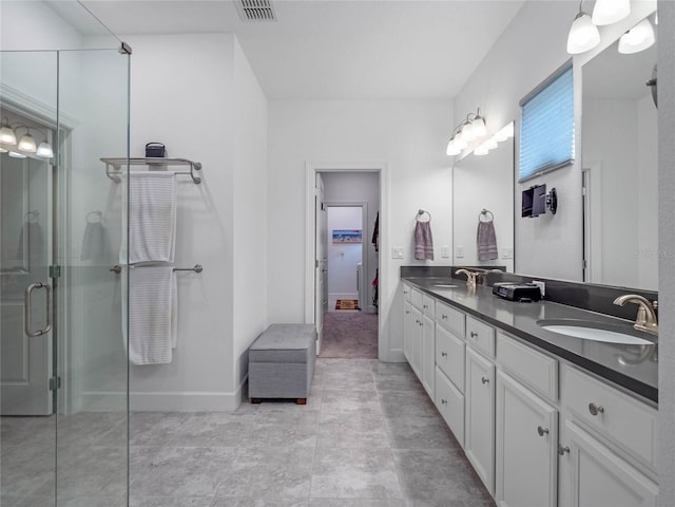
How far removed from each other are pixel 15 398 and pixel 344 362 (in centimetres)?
248

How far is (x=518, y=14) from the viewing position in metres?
2.12

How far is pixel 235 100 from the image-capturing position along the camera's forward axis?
2.34 m

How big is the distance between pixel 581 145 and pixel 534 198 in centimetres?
42

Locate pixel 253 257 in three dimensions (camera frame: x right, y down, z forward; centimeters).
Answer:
(-72, 3, 284)

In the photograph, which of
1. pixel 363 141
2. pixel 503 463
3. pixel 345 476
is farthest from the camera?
pixel 363 141

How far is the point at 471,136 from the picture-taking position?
2682 mm

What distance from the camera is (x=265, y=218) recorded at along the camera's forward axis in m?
3.24

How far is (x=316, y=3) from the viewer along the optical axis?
2.03 meters

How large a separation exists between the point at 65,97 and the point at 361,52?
1.97 m

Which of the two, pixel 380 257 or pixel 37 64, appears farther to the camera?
pixel 380 257

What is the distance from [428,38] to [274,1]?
3.58 feet

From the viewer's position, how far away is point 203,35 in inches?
90.3

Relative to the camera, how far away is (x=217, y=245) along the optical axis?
2.30m

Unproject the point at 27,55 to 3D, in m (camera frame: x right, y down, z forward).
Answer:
(-1.17, -0.74, 1.24)

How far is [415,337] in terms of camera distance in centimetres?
268

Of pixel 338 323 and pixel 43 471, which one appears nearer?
pixel 43 471

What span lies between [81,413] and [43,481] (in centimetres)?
24

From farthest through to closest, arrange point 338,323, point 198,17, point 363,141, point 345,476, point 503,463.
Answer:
point 338,323 → point 363,141 → point 198,17 → point 345,476 → point 503,463

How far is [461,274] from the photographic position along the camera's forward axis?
9.87 feet

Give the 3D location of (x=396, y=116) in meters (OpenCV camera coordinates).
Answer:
(0.58, -1.36, 3.29)

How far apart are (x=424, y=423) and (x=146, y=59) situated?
3.09m

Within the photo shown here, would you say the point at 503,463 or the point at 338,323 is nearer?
the point at 503,463
